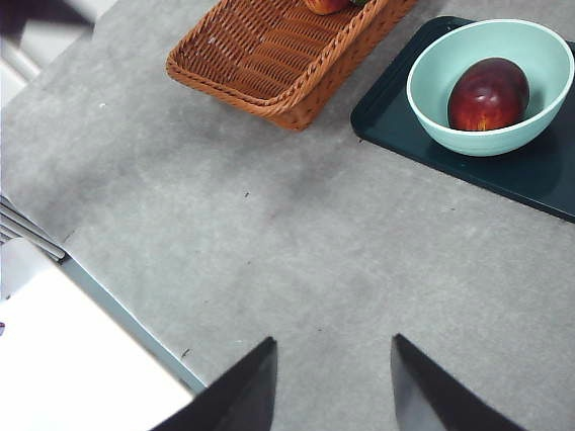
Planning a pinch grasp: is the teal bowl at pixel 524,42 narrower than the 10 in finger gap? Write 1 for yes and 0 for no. 1
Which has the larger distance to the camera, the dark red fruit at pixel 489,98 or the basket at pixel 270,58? The basket is the farther one.
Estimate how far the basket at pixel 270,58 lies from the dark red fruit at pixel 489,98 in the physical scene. Around 0.283 m.
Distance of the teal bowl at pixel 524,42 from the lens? Roughly 0.369 m.
